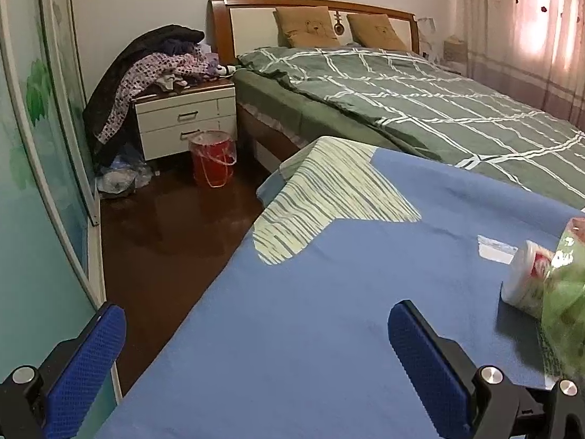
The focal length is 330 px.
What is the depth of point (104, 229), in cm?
153.8
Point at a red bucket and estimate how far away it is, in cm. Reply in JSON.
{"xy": [213, 149], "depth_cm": 172.0}
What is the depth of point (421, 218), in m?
0.26
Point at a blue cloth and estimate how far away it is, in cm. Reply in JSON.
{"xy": [277, 428], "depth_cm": 13.4}
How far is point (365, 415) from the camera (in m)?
0.14
